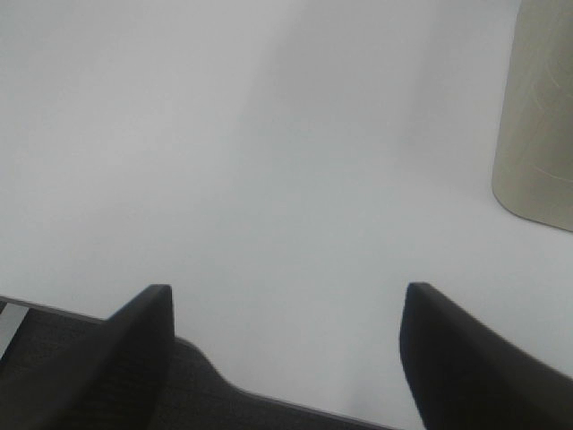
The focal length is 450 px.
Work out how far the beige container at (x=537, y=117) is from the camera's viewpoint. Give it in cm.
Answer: The beige container at (x=537, y=117) sits about 29.6 centimetres away.
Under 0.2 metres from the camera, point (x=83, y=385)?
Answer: Yes.
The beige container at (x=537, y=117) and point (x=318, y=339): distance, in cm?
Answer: Just about 21.3 centimetres.
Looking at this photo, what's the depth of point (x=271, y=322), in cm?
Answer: The camera is 33.7 centimetres from point (x=271, y=322).
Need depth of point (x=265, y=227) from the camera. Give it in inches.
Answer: Roughly 15.0 inches.
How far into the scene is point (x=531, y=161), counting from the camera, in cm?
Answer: Depth: 32.1 centimetres.
